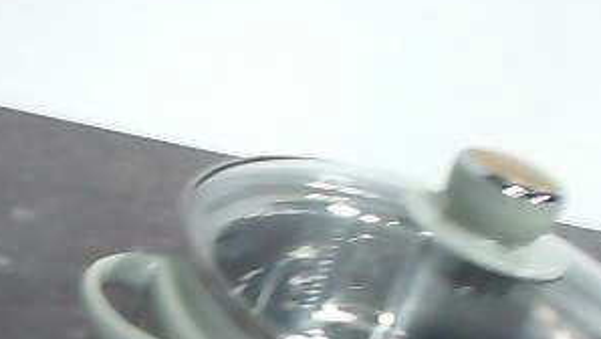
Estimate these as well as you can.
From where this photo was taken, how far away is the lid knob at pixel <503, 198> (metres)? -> 0.339 m
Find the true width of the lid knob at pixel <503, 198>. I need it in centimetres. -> 4.2 cm
